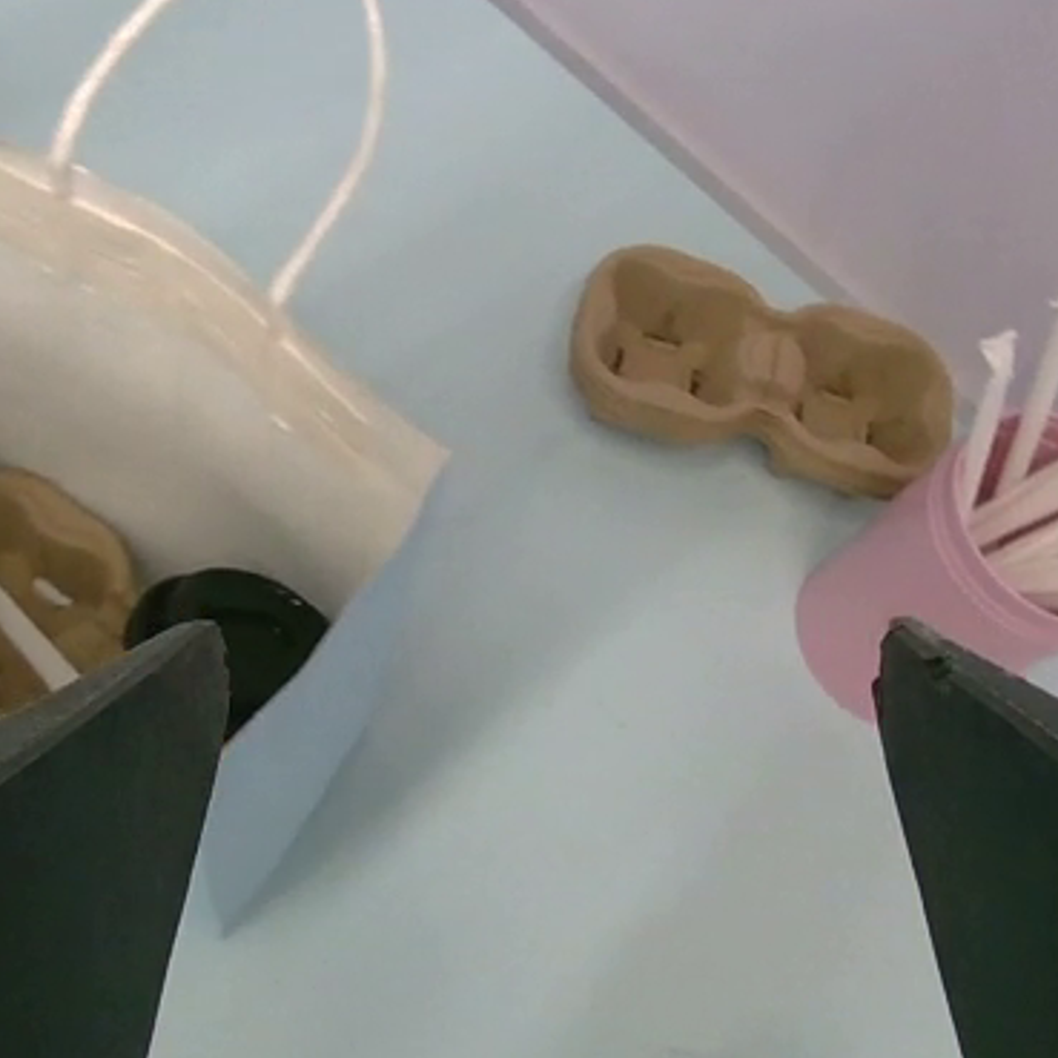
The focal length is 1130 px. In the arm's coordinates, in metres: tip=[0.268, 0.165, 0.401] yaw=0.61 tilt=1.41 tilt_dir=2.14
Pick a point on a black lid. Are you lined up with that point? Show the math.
Black lid: at (268, 626)
Spot straight below the gripper: (338, 997)
Gap right in the image ~ -0.045 m
Gap up in the image ~ 0.117 m
Image right, in the arm's axes = (cos(yaw), sin(yaw)) = (cos(0.61), sin(0.61)) = (0.820, 0.573)
Image up, in the arm's axes = (-sin(yaw), cos(yaw)) = (-0.573, 0.820)
Move = gap right * image right + gap up * image up = -0.045 * (0.820, 0.573) + 0.117 * (-0.573, 0.820) = (-0.104, 0.070) m
New position = tip + move = (0.268, 0.165) + (-0.104, 0.070) = (0.164, 0.235) m
Length of the move = sqrt((-0.104)**2 + 0.070**2) = 0.125 m
Lined up (within 0.02 m)? 0.125 >= 0.02, so no
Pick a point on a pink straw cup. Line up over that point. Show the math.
Pink straw cup: at (910, 563)
Spot straight below the gripper: (338, 997)
Gap right in the image ~ 0.230 m
Gap up in the image ~ 0.175 m
Image right, in the arm's axes = (cos(yaw), sin(yaw)) = (cos(0.61), sin(0.61)) = (0.820, 0.573)
Image up, in the arm's axes = (-sin(yaw), cos(yaw)) = (-0.573, 0.820)
Move = gap right * image right + gap up * image up = 0.230 * (0.820, 0.573) + 0.175 * (-0.573, 0.820) = (0.088, 0.275) m
New position = tip + move = (0.268, 0.165) + (0.088, 0.275) = (0.356, 0.440) m
Length of the move = sqrt(0.088**2 + 0.275**2) = 0.289 m
Lined up before moving (within 0.02 m)? 0.289 >= 0.02, so no
